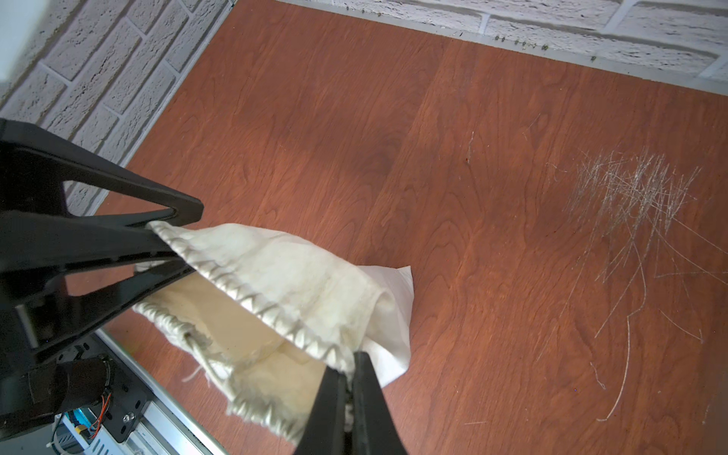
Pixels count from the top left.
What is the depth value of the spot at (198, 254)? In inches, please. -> 4.6in
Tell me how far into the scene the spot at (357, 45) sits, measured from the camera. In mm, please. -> 503mm
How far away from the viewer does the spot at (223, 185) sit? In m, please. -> 0.470m
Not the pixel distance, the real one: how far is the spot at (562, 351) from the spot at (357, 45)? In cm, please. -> 56.6cm
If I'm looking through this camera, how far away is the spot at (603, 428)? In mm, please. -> 283mm
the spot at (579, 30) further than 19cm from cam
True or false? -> true
